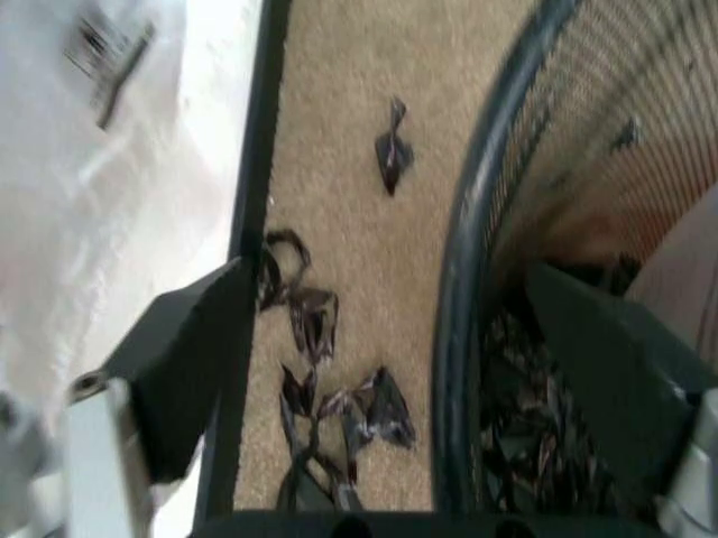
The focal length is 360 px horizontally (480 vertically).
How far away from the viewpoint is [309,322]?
1.327ft

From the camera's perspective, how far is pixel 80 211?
16.6 cm

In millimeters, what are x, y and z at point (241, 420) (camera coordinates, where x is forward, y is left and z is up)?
(390, 124, -120)

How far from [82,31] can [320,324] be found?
287 millimetres

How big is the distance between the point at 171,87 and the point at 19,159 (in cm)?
7.6

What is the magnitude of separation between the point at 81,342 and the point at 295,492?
0.830 feet

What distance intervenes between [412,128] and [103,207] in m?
0.332

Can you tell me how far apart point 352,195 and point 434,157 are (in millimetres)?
99

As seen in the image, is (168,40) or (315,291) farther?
(315,291)

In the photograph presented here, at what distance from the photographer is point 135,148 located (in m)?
0.185

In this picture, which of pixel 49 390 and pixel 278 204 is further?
pixel 278 204

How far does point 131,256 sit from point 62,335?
0.149ft

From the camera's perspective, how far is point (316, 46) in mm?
485

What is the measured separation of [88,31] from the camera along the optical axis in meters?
0.153

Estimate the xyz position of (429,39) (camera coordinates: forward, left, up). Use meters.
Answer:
(0.445, -0.089, 0.214)

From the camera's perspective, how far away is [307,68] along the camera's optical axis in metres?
0.482

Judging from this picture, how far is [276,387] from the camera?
1.304 feet

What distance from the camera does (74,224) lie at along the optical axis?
16.4cm

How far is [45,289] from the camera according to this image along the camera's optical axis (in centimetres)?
15.8

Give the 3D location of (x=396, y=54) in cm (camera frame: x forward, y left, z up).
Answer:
(45.4, -5.0, 20.5)
